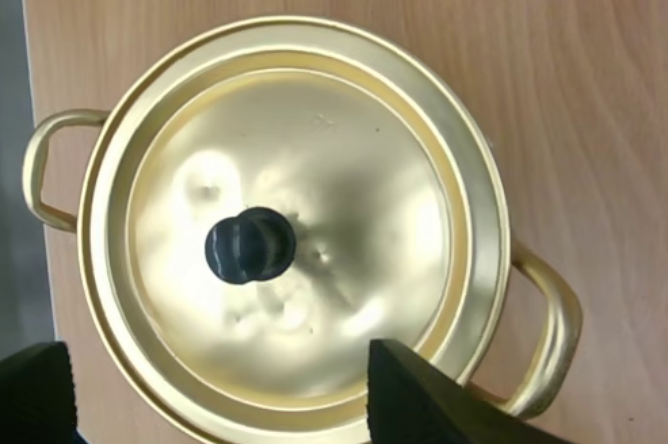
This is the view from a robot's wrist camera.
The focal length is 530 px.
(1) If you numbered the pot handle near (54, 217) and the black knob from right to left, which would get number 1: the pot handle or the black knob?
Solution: the black knob
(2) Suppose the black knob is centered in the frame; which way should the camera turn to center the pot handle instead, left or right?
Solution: left
